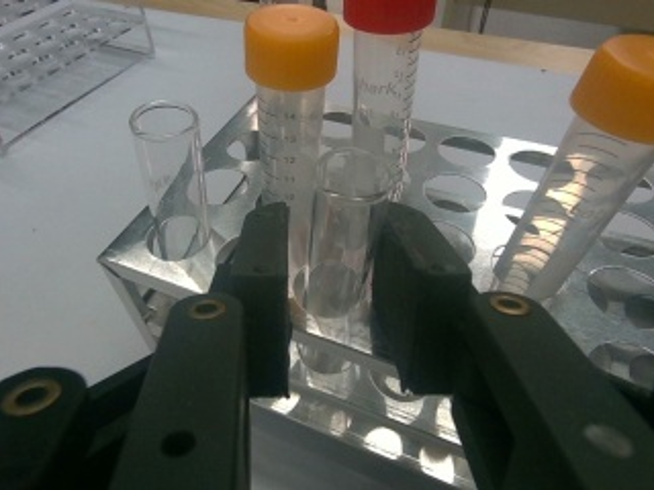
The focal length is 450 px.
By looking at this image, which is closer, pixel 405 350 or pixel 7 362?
pixel 405 350

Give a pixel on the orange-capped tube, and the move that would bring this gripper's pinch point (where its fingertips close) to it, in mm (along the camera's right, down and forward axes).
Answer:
(293, 123), offset (-10, -35, -9)

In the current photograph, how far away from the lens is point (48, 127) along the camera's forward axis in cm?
29.3

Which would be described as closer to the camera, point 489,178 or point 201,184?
point 201,184

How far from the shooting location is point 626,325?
0.353ft

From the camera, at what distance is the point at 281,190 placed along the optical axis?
0.106 metres

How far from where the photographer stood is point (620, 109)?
8.0 cm

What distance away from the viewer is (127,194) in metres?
0.249

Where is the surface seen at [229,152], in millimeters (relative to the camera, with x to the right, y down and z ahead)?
(-36, -34, 160)

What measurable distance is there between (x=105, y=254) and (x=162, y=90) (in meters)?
0.246

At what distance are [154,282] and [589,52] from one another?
1.478 ft

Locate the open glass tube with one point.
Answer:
[344,231]

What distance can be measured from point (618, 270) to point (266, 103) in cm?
9.9

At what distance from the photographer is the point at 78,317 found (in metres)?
0.192

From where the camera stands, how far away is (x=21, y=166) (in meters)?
0.265

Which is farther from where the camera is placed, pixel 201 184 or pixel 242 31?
pixel 242 31

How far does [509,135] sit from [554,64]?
164 millimetres

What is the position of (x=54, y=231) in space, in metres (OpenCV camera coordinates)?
(-0.146, -0.007, 0.228)

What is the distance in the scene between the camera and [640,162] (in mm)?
86

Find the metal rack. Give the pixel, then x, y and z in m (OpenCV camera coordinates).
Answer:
[583, 307], at (0.062, 0.015, 0.112)
